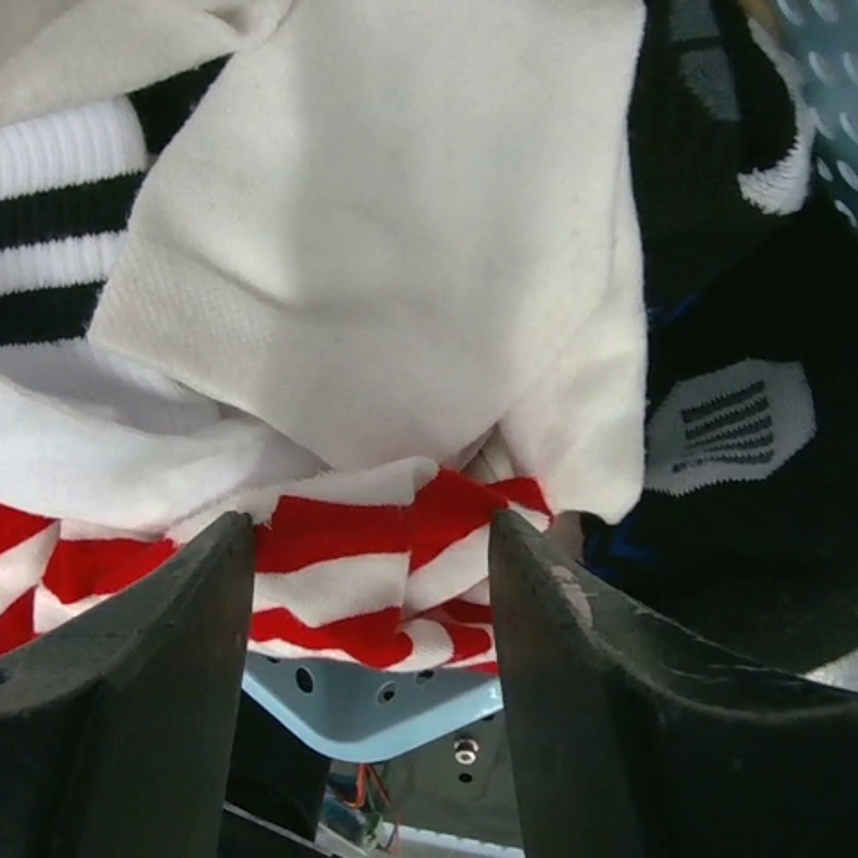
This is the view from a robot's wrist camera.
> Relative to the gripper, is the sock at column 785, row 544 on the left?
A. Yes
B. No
B
